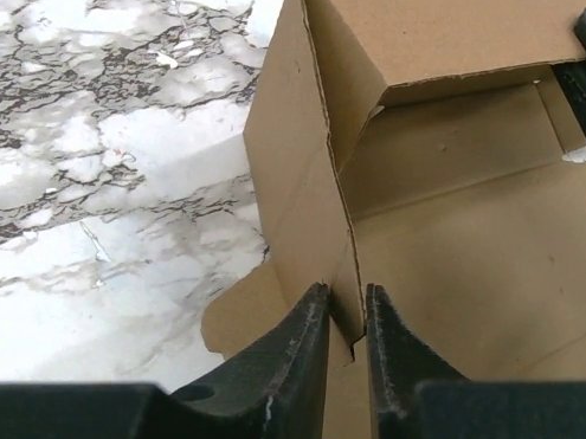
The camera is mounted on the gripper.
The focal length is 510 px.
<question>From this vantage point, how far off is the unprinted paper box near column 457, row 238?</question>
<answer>The unprinted paper box near column 457, row 238 sits 233 millimeters from the camera.</answer>
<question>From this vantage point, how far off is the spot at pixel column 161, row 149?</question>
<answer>The spot at pixel column 161, row 149 sits 212 millimeters from the camera.</answer>
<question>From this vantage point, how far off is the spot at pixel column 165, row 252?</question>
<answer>The spot at pixel column 165, row 252 sits 196 millimeters from the camera.</answer>
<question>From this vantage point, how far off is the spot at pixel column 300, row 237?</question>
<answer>The spot at pixel column 300, row 237 sits 171 millimeters from the camera.</answer>
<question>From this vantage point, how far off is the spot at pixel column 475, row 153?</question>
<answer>The spot at pixel column 475, row 153 sits 256 millimeters from the camera.</answer>
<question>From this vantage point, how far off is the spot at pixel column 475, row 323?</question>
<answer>The spot at pixel column 475, row 323 sits 218 millimeters from the camera.</answer>
